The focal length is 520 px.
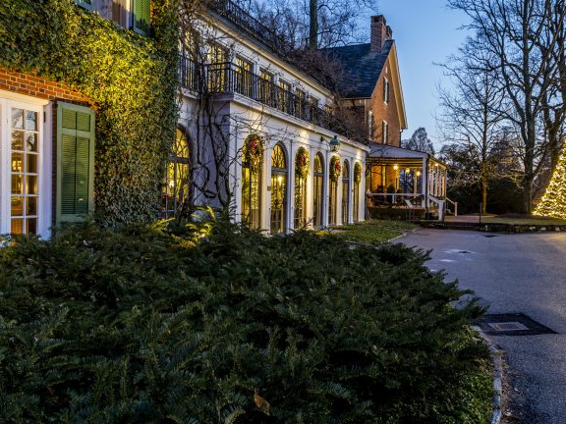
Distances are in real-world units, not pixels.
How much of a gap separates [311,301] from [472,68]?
29622 millimetres

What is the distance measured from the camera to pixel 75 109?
7.70 m

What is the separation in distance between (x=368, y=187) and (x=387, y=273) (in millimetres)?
24325

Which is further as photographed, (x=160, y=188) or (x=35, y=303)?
(x=160, y=188)

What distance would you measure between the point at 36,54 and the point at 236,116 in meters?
6.33

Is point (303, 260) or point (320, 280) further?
point (303, 260)

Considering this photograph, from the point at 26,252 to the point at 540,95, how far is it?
98.3 feet

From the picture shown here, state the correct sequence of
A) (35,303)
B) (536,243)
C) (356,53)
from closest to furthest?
(35,303) < (536,243) < (356,53)

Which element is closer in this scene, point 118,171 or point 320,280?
point 320,280

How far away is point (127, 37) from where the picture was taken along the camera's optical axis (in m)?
8.69

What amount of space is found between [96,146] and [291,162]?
8.64m

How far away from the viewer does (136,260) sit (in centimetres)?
502

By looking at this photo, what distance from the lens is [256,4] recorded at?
23.1 metres

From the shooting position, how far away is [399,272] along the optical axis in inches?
214

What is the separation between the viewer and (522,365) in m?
5.04

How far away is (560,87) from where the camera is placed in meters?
29.1

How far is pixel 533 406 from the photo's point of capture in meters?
4.07

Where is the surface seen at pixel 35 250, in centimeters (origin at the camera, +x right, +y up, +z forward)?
(-218, -34, 449)

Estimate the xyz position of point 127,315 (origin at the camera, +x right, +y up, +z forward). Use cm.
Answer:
(-84, -56, 275)

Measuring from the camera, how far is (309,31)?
90.9ft

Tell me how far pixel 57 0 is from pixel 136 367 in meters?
6.63

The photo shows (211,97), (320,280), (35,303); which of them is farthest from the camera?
(211,97)

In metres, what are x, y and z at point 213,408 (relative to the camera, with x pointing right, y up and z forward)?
(-0.26, -0.74, 1.93)
